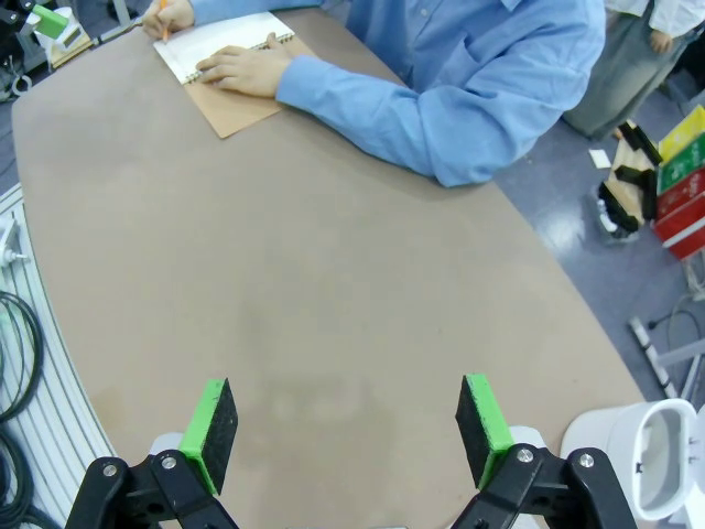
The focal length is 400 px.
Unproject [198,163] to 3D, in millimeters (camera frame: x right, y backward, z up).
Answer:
(-203, -488, 148)

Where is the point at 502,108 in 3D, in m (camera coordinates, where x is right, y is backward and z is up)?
(0.186, -0.443, 0.207)

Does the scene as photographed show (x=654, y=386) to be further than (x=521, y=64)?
Yes

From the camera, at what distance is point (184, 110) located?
51.5 centimetres

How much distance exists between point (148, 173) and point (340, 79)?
28.4cm

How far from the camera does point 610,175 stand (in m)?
1.800

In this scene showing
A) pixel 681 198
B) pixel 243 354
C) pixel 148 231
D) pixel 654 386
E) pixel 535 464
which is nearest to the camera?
pixel 535 464

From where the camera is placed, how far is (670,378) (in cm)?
145.9

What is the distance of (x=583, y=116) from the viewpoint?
178.9 centimetres

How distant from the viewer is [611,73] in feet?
4.762

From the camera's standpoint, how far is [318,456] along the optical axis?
39.1 cm

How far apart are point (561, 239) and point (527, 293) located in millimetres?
1349

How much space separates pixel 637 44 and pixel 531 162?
2.652 ft

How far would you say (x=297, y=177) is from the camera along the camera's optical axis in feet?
1.634

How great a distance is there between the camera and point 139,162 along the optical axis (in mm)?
478

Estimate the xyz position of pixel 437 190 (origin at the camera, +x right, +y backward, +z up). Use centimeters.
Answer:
(11.4, -52.0, 11.4)

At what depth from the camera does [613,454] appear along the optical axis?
1.056ft

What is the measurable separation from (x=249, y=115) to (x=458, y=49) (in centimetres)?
31.3

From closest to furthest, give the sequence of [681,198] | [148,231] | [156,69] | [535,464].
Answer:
[535,464] → [148,231] → [156,69] → [681,198]

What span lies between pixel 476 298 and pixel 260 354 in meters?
0.263

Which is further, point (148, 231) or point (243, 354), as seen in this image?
point (148, 231)

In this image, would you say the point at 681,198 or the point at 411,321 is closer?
the point at 411,321

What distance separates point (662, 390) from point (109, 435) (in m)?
2.077
